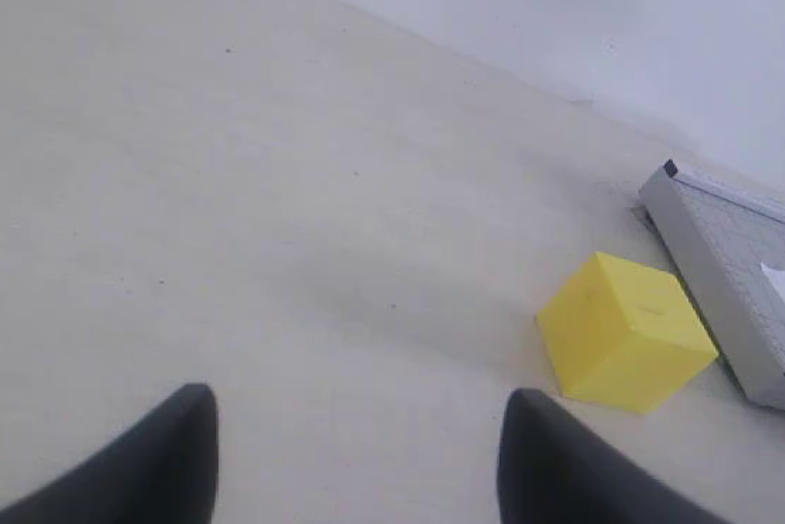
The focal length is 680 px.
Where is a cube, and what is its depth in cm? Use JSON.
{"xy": [625, 331], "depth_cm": 35.3}
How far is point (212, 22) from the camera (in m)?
0.505
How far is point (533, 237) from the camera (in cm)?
49.3
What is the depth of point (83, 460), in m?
0.253
